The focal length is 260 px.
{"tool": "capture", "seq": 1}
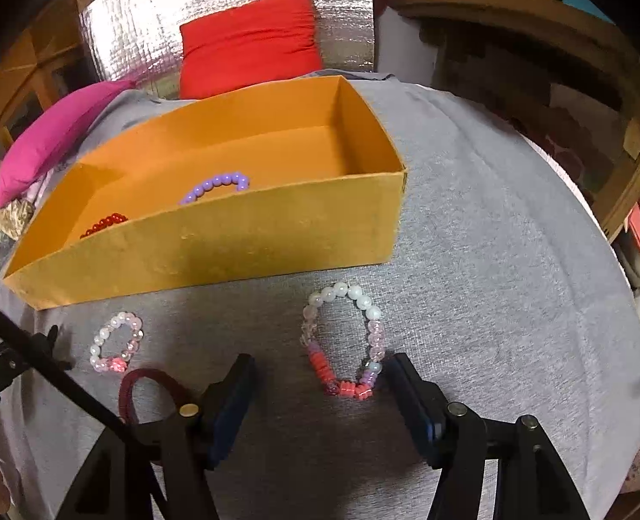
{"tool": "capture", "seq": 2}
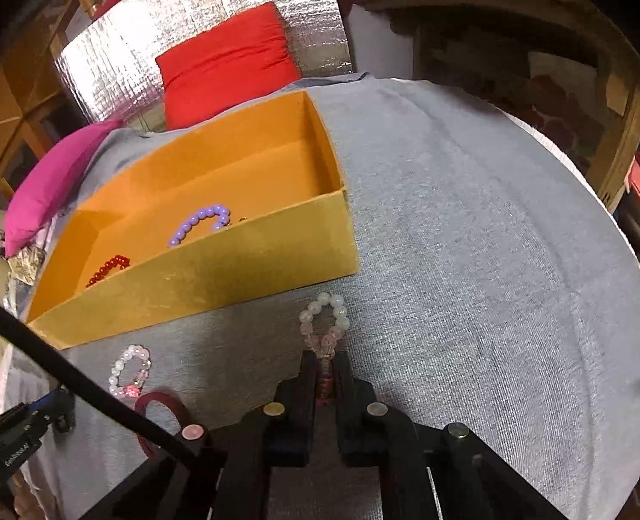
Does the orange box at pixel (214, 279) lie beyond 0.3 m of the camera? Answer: Nope
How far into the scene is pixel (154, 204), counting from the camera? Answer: 0.284 m
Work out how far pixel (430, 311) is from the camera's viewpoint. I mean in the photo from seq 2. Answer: 0.134 m
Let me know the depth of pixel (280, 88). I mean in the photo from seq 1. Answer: 0.225 m
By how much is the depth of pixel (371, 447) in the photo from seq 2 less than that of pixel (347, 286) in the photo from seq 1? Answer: 0.082 m
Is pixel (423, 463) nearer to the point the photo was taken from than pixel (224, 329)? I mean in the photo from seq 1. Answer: Yep
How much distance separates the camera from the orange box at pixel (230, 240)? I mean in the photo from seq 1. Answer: 0.121 m
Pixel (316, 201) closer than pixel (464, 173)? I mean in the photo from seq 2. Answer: Yep
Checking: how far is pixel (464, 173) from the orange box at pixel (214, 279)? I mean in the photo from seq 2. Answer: 0.211 m
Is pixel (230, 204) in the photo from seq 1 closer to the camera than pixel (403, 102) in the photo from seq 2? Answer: Yep
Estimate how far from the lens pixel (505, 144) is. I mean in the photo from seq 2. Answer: 0.222 m
